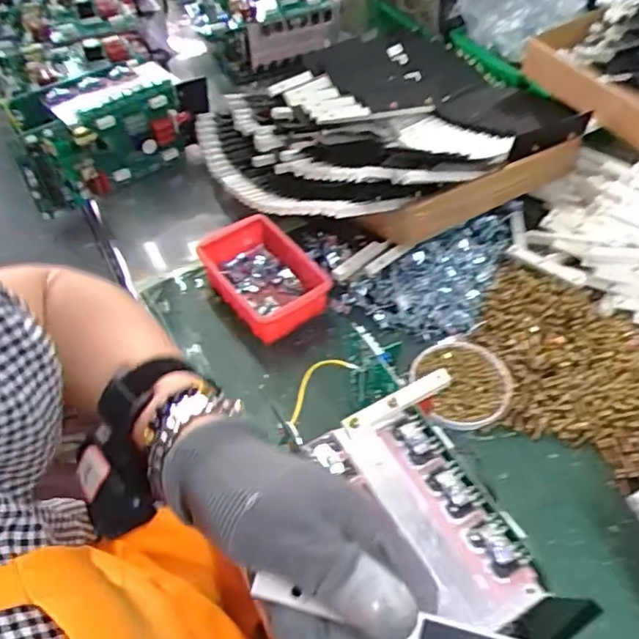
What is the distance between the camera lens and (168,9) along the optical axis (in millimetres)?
1160

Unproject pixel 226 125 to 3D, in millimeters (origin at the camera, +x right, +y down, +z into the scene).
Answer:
(-135, -281, 841)

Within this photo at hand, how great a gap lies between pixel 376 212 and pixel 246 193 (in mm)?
203

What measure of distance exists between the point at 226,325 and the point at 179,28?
74.9cm

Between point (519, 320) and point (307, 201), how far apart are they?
0.897ft

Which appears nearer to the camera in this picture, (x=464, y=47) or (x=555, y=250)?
(x=555, y=250)

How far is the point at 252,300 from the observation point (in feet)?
2.262

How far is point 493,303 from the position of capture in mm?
657

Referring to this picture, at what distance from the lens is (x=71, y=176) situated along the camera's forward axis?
0.777 meters

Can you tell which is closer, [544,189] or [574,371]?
[574,371]

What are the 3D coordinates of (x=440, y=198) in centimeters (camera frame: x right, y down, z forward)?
(13.7, -13.6, 65.5)

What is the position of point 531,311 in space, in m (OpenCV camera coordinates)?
(0.237, -0.009, 0.647)

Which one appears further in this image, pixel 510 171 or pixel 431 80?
pixel 431 80

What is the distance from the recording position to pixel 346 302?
0.681 m

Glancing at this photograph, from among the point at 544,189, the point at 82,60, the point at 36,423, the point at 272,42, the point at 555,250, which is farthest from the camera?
the point at 272,42

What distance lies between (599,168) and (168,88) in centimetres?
58.7

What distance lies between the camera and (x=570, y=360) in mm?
604

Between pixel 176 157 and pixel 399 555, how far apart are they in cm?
75.7

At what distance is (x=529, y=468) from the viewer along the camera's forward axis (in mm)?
546

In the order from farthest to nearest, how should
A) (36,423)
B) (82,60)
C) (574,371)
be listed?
(82,60) → (574,371) → (36,423)

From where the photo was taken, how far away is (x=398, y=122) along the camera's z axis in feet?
2.832

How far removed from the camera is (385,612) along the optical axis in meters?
0.235

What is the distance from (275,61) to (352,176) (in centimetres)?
50.2
